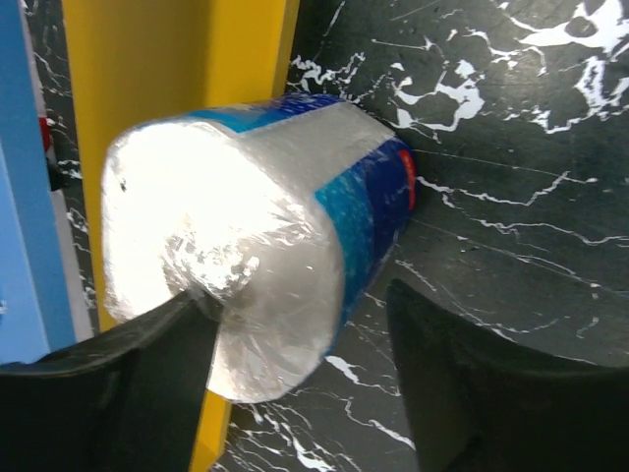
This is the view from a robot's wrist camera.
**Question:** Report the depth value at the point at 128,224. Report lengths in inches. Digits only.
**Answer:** 5.0

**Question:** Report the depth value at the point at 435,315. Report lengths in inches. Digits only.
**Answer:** 4.0

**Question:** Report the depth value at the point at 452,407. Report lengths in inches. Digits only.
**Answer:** 3.1

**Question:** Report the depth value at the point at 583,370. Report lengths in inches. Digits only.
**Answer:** 2.5

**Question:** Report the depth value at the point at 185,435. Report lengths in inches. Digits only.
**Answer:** 4.2

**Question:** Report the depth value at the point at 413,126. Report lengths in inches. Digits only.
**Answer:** 7.4

